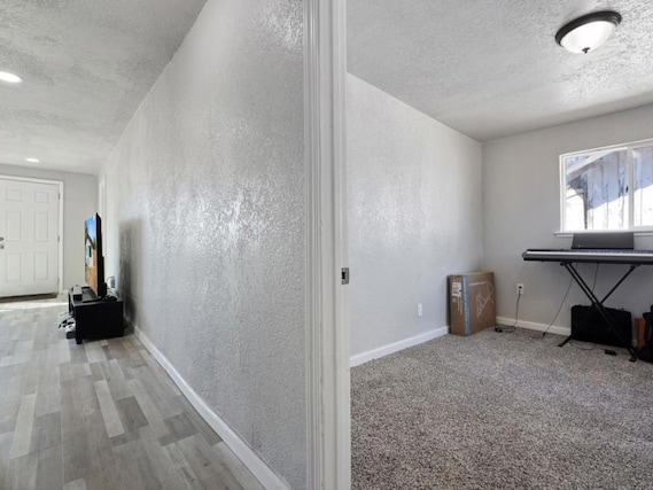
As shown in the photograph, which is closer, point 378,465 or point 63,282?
point 378,465

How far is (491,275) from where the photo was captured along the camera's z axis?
3.83m

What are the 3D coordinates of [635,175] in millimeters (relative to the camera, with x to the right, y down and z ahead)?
(3052, -692, 3017)

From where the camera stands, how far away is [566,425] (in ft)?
5.58

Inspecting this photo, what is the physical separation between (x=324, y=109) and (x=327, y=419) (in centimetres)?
103

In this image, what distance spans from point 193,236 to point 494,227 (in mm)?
3553

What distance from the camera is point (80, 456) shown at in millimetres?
1530

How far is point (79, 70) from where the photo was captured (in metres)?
2.66

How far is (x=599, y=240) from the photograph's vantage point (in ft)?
10.2

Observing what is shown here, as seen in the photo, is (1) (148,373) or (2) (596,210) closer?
(1) (148,373)

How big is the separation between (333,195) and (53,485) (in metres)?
1.65

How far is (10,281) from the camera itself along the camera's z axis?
5.52 metres

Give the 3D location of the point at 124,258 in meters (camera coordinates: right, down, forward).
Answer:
(-2.39, 0.16, 3.91)

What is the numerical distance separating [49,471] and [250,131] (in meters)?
1.72

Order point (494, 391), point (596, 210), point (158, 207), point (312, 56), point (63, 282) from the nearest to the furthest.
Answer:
1. point (312, 56)
2. point (494, 391)
3. point (158, 207)
4. point (596, 210)
5. point (63, 282)

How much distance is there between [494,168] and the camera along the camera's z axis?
3983mm

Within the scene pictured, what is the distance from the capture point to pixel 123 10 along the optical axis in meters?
1.95

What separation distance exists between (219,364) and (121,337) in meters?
2.33

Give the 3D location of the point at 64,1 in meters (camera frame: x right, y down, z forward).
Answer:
(-1.50, -1.40, 1.91)

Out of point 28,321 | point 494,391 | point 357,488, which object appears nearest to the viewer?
point 357,488

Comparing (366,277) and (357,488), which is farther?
(366,277)

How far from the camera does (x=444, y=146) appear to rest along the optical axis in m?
3.57

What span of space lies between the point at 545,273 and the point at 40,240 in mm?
7802
